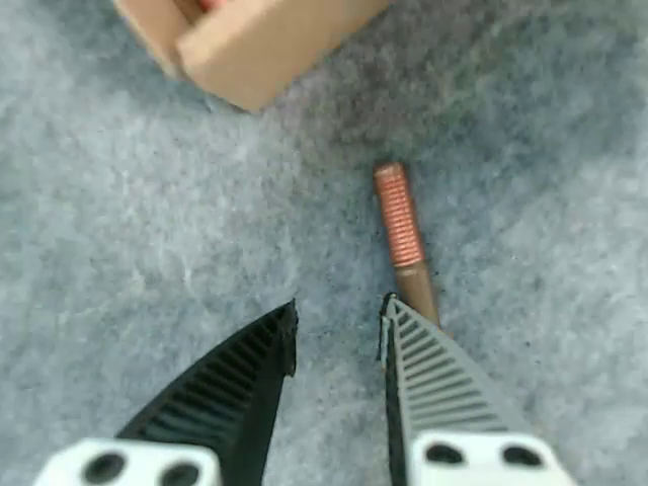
- What distance separates the bare copper bolt seen at <404, 237> from the camera? Give it in millimeters.
- 124 millimetres
- Has the cardboard box seen at <253, 39> got more than 39 millimetres of space between it and the camera? Yes or no?
- yes
- Estimate the distance between the camera and pixel <478, 425>. Give it in millimeters.
- 84 millimetres
- For my depth test, please say which of pixel <475, 350> and pixel <406, 421> is the farther object.
- pixel <475, 350>
- Could you estimate how far pixel <163, 125> is from the camera? Give it in millimeters.
- 130 millimetres
- Quick one: depth of pixel <230, 63>? Give it in millimeters.
- 83 millimetres
